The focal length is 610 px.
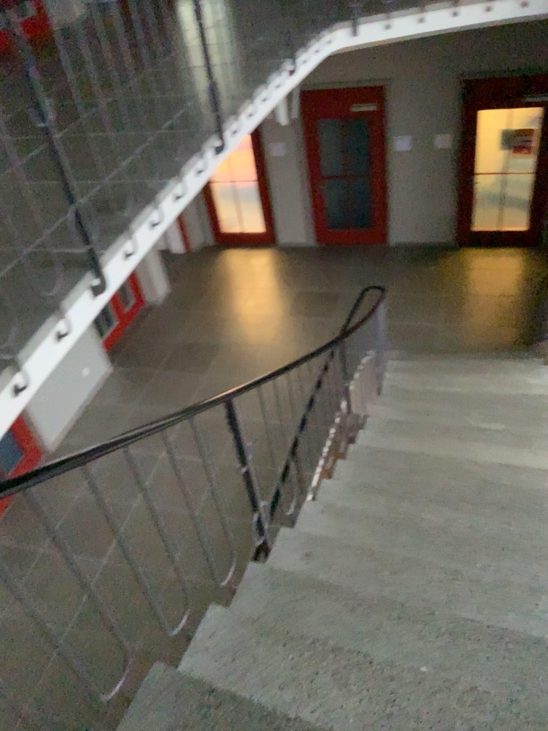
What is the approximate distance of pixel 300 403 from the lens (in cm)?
288

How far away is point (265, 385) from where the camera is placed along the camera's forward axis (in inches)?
96.0

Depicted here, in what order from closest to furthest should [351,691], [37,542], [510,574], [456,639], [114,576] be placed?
[37,542] < [114,576] < [351,691] < [456,639] < [510,574]

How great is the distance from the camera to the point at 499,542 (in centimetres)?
278

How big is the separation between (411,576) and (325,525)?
0.51 metres

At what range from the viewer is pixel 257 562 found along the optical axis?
2.49m

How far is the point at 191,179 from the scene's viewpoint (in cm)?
321

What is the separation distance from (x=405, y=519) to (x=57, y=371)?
1763 millimetres

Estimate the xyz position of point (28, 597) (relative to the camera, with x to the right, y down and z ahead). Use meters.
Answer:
(-0.53, 0.52, 1.33)

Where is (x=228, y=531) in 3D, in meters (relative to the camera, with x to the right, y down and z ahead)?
(-0.16, 0.64, 2.26)

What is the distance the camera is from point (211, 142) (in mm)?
3537

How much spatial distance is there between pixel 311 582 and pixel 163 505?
87cm

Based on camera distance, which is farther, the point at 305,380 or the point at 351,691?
the point at 305,380

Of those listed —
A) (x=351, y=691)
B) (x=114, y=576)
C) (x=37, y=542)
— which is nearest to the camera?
(x=37, y=542)

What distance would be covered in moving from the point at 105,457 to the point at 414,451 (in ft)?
8.96

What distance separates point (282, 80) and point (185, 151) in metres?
1.52

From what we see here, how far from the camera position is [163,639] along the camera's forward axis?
1879 mm

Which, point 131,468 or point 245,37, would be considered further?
point 245,37

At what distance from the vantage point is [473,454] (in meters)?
3.93

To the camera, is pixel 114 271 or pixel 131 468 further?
pixel 114 271

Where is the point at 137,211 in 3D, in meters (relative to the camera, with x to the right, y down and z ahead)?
(-0.62, -0.67, 2.80)

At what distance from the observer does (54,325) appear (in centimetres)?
222

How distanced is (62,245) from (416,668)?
2.06 metres
